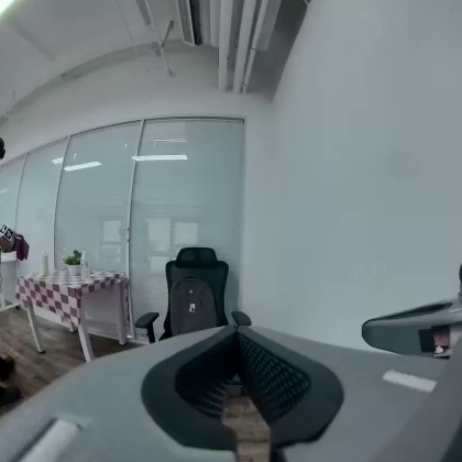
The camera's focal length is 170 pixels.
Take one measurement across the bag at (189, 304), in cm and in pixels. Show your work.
True size ≈ 33.1 cm
Edges: (171, 307), (215, 301)
Apparent size = √((215 − 171)² + (307 − 301)²) = 44 px
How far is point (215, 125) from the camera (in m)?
1.500
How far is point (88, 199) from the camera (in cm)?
143.3
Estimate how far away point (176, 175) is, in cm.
149.7
